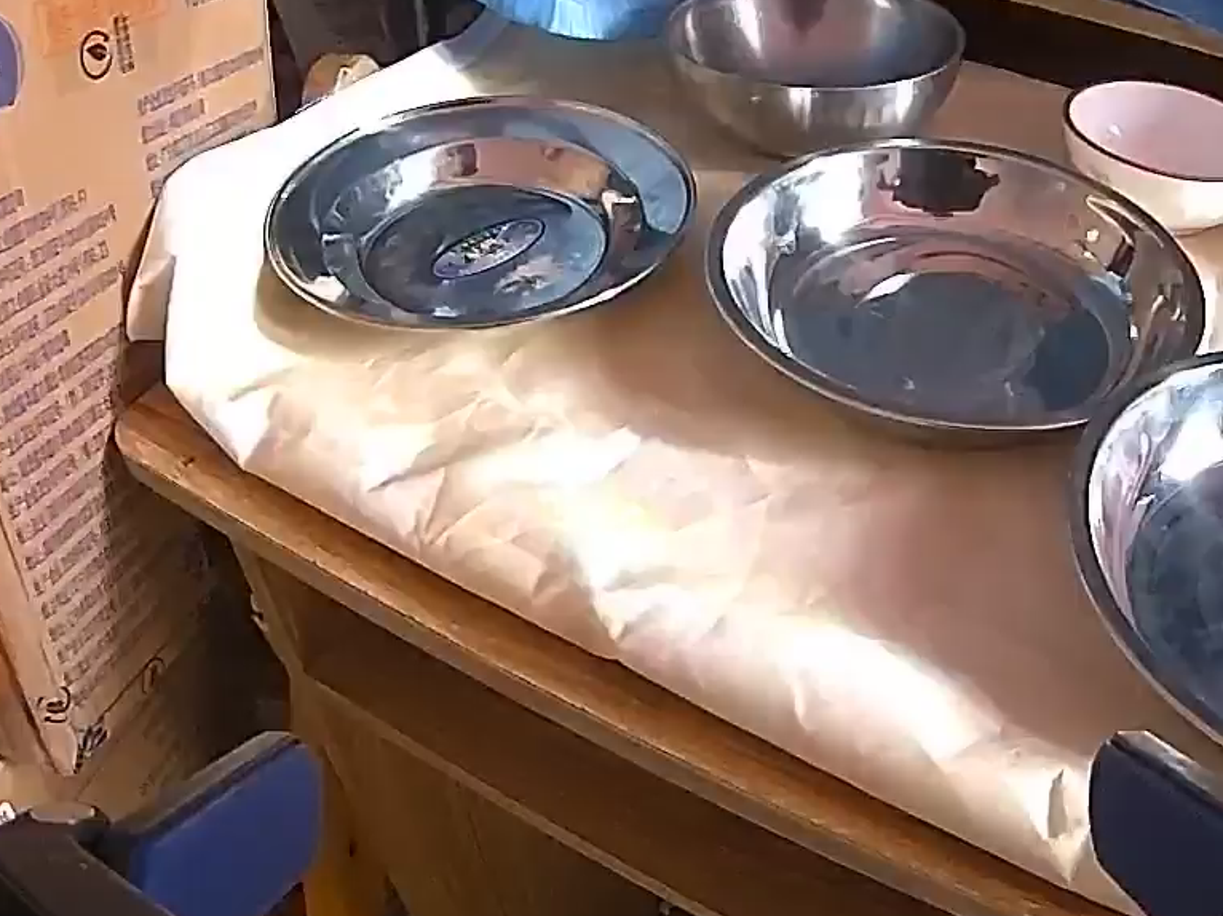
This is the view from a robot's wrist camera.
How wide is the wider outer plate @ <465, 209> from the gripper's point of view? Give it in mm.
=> around 157 millimetres
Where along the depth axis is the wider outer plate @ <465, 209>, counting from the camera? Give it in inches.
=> around 18.3 inches
